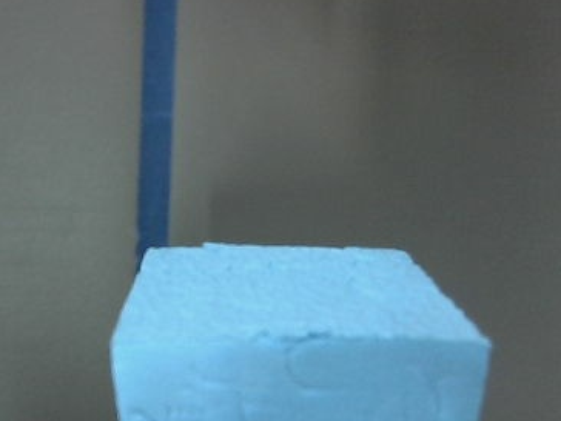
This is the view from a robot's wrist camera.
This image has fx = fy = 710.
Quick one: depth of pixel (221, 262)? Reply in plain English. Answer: The depth is 149 mm.
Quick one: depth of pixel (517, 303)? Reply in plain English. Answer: 207 mm or so.
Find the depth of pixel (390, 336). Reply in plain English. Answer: I'd say 113 mm.
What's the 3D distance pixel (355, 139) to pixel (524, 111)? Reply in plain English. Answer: Estimated: 47 mm.
